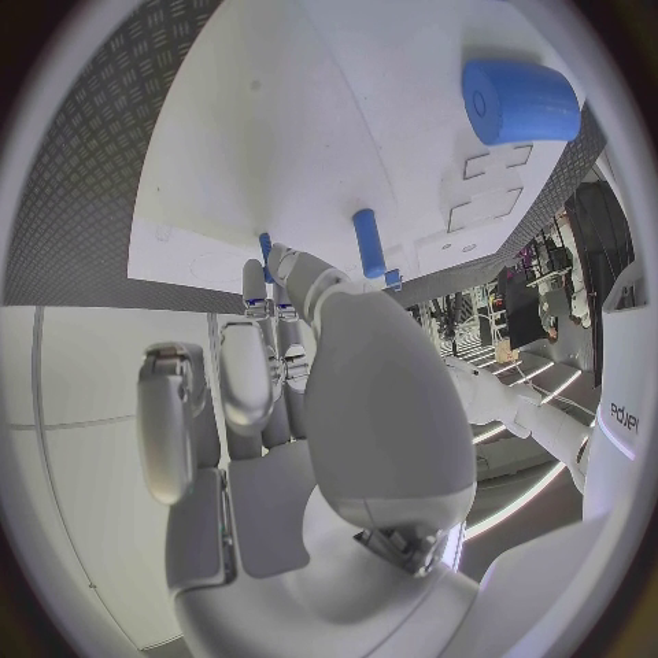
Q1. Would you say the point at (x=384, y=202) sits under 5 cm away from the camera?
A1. No

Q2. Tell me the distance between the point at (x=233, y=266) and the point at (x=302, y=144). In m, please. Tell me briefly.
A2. The distance from the point at (x=233, y=266) to the point at (x=302, y=144) is 0.138 m.

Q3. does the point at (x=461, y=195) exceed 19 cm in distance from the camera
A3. No

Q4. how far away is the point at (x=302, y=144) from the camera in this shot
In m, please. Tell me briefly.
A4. The camera is separated from the point at (x=302, y=144) by 0.065 m.

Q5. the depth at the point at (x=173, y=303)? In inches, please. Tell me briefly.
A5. The point at (x=173, y=303) appears at a camera distance of 9.1 in.

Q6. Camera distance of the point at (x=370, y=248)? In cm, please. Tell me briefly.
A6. From the viewpoint of this photo, the point at (x=370, y=248) is 11.1 cm away.

